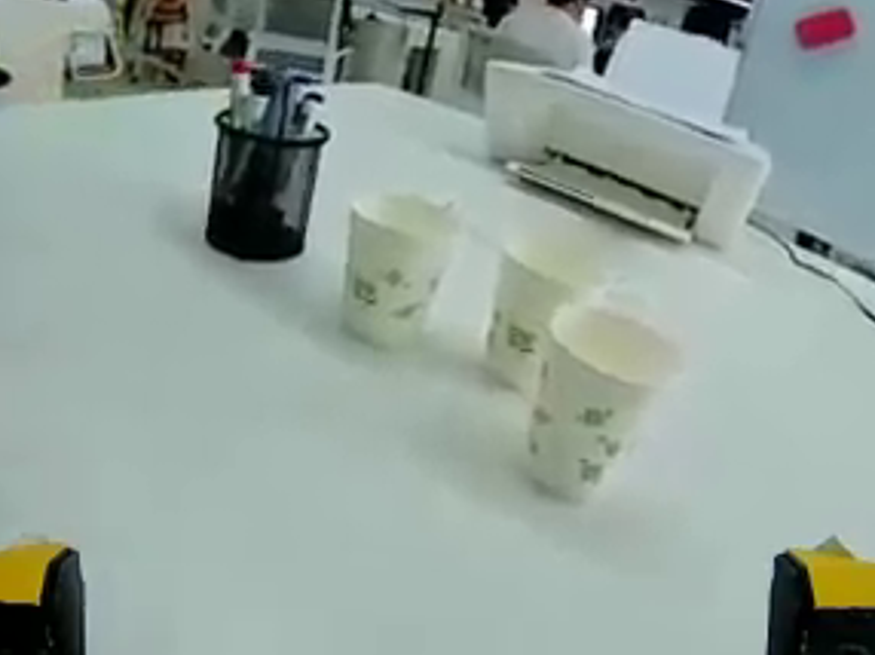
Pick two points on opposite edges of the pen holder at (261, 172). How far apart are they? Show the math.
True size ≈ 7.5 cm
Edge pixels: (213, 184), (310, 196)
Apparent size = √((310 - 213)² + (196 - 184)²) = 98 px
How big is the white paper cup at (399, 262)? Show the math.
True size ≈ 10.4 cm
Edge pixels: (387, 347), (409, 193)
Apparent size = √((409 - 387)² + (347 - 193)²) = 156 px
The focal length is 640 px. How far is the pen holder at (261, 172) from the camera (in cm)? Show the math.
Depth = focal length · true size / apparent size = 640 · 7.5 / 98 = 49.0 cm
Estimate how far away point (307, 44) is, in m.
3.191
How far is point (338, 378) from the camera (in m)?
0.370
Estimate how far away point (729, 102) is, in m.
1.062
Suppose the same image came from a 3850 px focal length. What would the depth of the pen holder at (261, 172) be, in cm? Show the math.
Depth = focal length · true size / apparent size = 3850 · 7.5 / 98 = 294.6 cm
